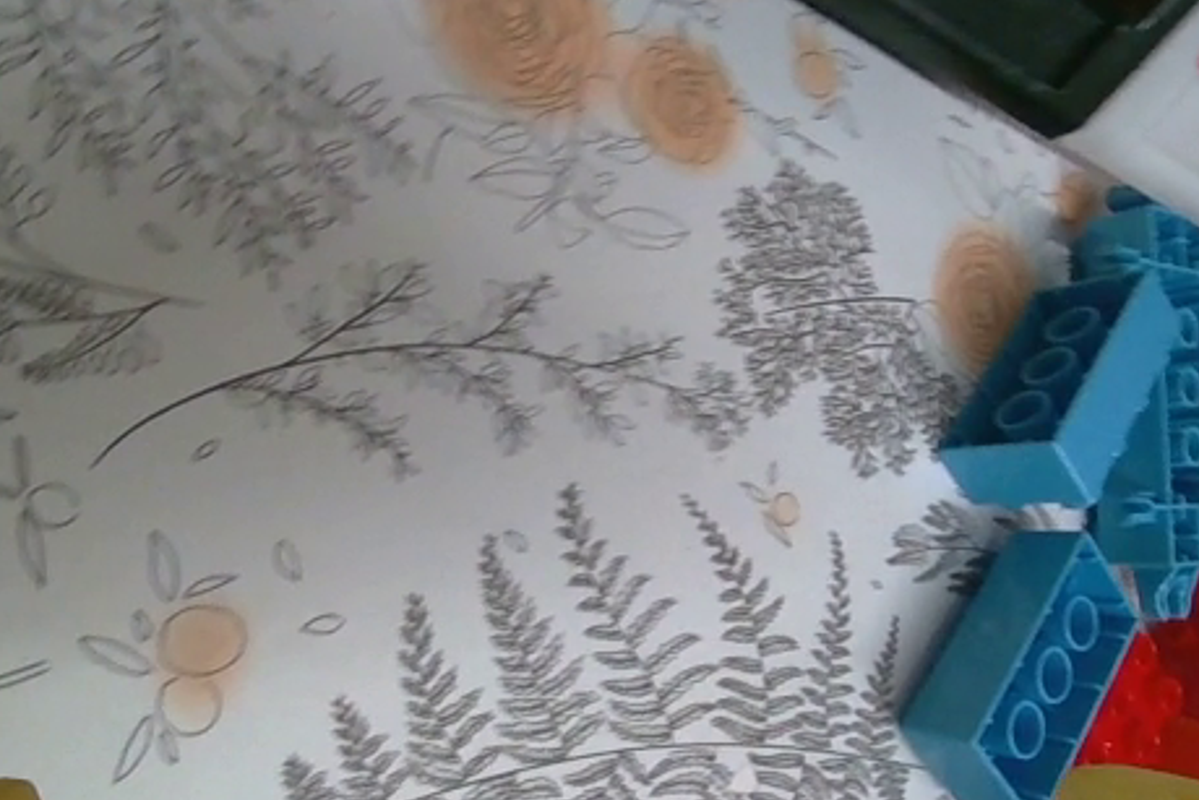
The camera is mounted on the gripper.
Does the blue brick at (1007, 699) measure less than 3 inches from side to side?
Yep
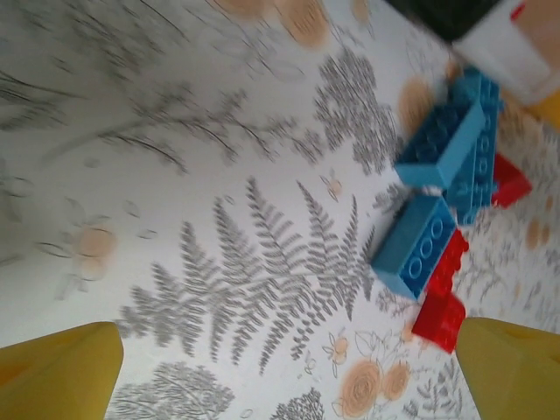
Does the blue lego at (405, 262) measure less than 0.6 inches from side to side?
Nope
